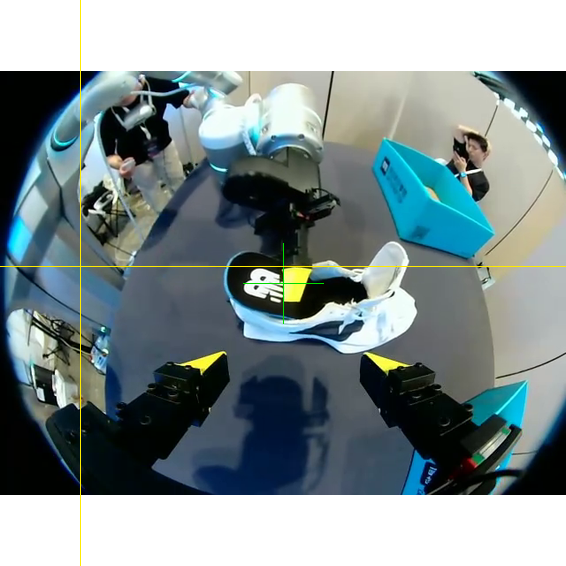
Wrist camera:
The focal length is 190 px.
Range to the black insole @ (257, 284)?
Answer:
0.182 m
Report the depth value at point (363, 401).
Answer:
0.242 m
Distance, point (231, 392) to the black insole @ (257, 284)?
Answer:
0.183 m
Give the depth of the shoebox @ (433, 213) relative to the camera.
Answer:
0.296 m
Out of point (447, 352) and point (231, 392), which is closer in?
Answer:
Point (231, 392)
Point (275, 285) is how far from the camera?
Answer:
0.194 m
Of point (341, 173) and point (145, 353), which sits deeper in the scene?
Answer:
Point (341, 173)
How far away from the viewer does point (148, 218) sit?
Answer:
1.391 m
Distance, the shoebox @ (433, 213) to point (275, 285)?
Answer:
0.370 m
